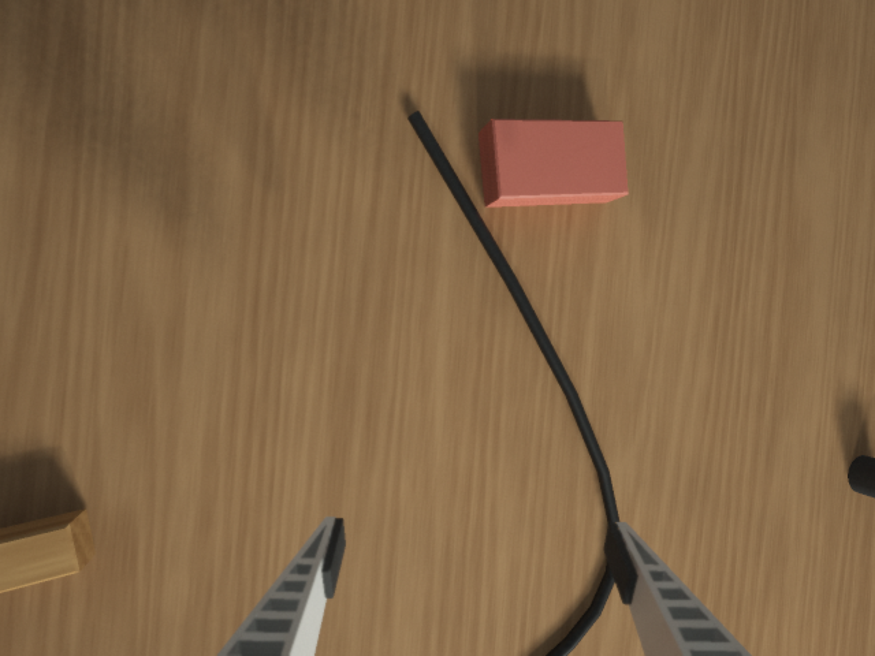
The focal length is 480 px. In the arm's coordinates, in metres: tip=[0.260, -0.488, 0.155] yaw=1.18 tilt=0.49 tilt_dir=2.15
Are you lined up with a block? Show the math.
Block: pixel (44, 550)
Where the gripper would land: (414, 459)
Error right in the image ≈ -0.139 m
Error up in the image ≈ -0.018 m
Image right, in the arm's axes = (cos(yaw), sin(yaw)) = (cos(1.18), sin(1.18)) = (0.381, 0.925)
Image up, in the arm's axes = (-sin(yaw), cos(yaw)) = (-0.925, 0.381)
Move = error right · image right + error up · image up = -0.139 · (0.381, 0.925) + (-0.018) · (-0.925, 0.381) = (-0.036, -0.135) m
Goal = tip + move = (0.260, -0.488) + (-0.036, -0.135) = (0.224, -0.623) m
Length of the move = √((-0.036)² + (-0.135)²) = 0.140 m
Lined up (within 0.02 m)? 0.140 ≥ 0.02, so no
